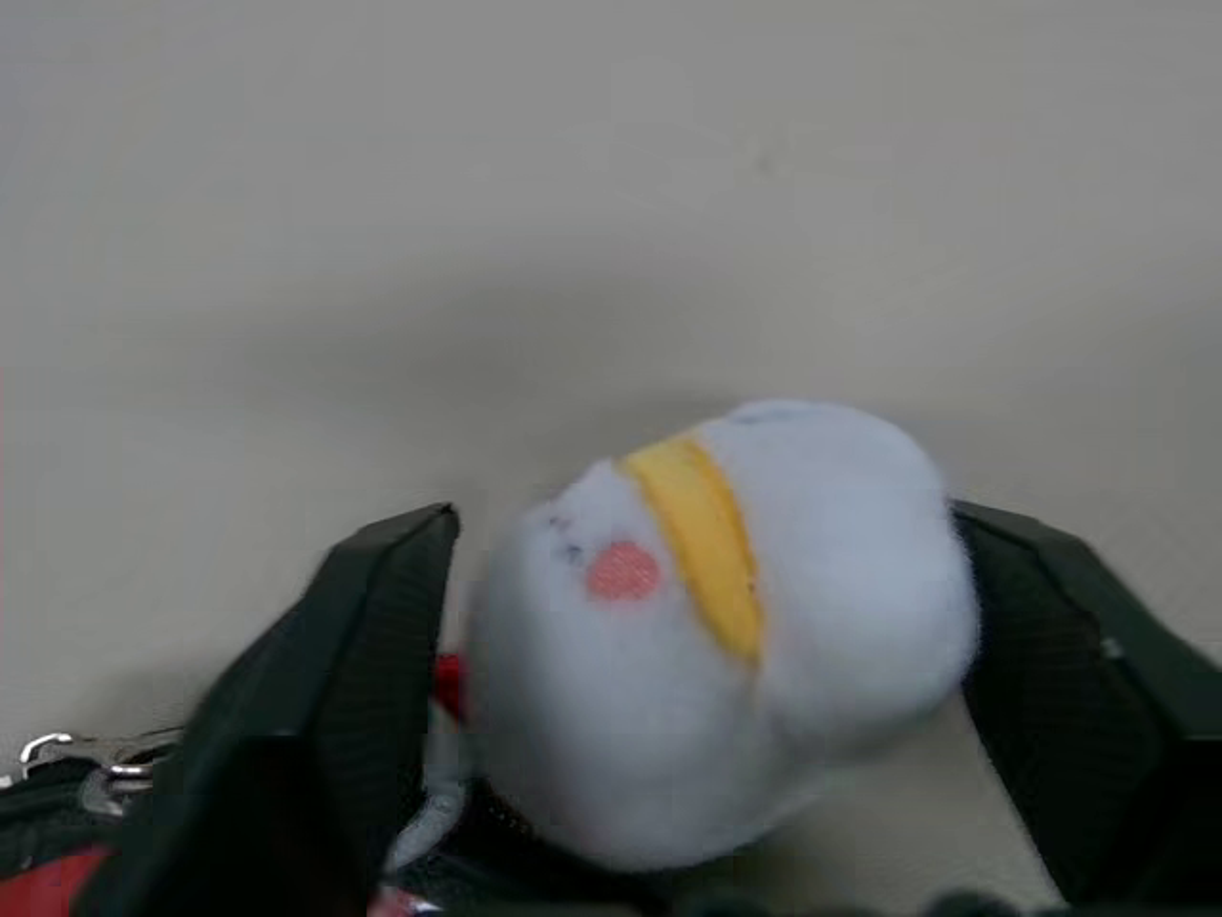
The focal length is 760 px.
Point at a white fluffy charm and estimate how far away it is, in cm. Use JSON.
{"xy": [715, 619], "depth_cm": 7.6}
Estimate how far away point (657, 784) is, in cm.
7.6
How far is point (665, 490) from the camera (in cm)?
8.5
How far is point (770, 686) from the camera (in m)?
0.074
